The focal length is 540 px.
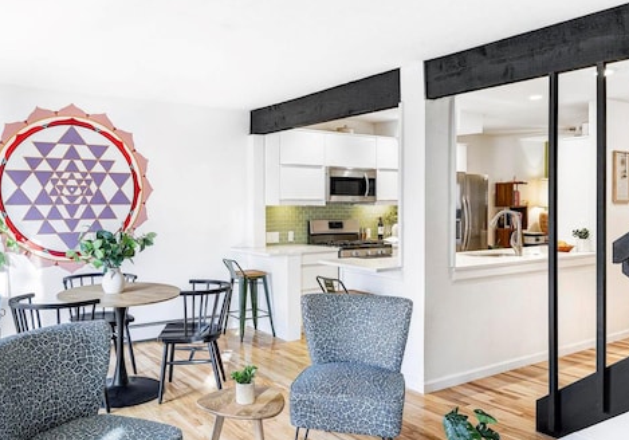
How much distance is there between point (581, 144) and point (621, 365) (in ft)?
11.8

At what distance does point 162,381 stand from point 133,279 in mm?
1339

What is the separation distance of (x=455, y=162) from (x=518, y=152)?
4257 millimetres

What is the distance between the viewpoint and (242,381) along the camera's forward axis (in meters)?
2.38

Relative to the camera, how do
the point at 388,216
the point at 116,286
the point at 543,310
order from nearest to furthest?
the point at 116,286, the point at 543,310, the point at 388,216

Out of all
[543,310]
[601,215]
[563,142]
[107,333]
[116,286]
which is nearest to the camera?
[107,333]

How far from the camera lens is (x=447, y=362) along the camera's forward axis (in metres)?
4.08

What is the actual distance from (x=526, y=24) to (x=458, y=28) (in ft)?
1.21

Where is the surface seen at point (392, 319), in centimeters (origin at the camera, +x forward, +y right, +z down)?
(299, 42, 54)

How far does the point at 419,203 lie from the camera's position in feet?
13.0

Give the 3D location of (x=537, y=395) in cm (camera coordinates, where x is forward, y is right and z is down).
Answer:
(396, 157, 124)

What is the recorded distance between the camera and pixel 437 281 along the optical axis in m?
3.99

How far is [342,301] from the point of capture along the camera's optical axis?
3.14 metres

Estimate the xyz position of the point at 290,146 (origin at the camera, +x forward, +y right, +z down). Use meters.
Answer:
(6.08, -0.28, -0.81)

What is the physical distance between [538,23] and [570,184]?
3246mm

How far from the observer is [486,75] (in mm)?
3571

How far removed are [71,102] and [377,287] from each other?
127 inches

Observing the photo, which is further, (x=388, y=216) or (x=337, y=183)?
(x=388, y=216)

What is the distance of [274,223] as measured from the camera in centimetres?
653

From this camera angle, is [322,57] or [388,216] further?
[388,216]

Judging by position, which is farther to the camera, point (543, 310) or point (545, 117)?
point (545, 117)

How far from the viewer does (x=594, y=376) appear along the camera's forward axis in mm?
3031

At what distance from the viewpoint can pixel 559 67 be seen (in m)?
3.19
